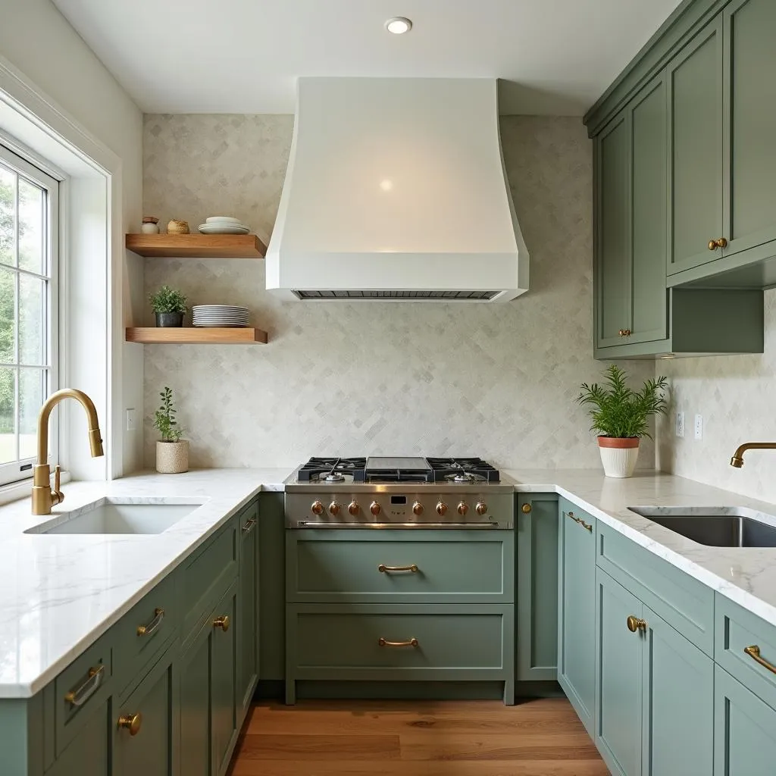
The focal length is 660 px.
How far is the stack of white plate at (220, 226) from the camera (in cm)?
295.3
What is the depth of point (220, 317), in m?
3.002
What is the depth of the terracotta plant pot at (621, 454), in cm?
293.6
